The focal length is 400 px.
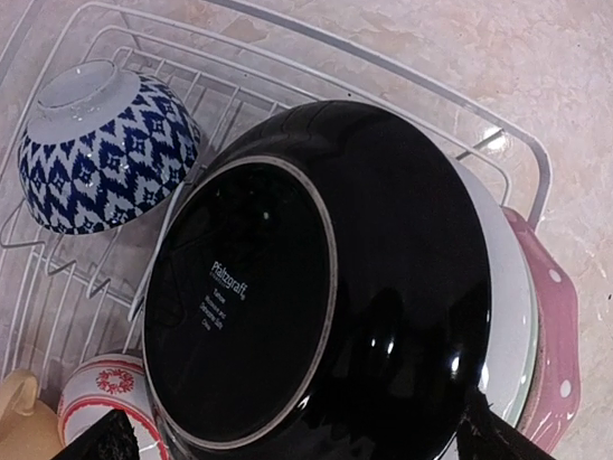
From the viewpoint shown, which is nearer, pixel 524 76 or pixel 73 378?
pixel 73 378

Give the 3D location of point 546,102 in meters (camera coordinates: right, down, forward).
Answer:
(0.216, -0.114, 0.299)

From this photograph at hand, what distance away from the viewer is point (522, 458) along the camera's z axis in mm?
63

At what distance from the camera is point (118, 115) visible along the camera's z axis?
6.81 inches

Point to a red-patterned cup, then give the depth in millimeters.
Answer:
(111, 399), 218 millimeters

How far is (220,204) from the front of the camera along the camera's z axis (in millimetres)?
180

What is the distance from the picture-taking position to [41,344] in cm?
27.5

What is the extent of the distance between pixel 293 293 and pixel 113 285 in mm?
200

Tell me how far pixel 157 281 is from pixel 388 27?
26.0cm

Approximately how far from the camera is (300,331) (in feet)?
0.445

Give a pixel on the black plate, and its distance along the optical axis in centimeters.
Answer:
[323,292], 13.2 centimeters

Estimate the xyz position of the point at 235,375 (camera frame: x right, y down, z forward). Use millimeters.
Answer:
(-29, 59, 152)

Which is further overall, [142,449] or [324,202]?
[142,449]

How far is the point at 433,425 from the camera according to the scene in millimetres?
114

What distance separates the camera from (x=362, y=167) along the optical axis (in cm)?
14.5

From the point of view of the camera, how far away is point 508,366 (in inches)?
4.75

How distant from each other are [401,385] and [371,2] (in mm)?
296

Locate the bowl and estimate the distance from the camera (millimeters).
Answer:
(104,157), 168 millimeters

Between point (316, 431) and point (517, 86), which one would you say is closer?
point (316, 431)

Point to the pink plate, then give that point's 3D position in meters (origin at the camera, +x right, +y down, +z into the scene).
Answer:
(548, 325), at (0.094, 0.036, 0.130)

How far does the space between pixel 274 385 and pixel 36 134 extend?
0.168 m
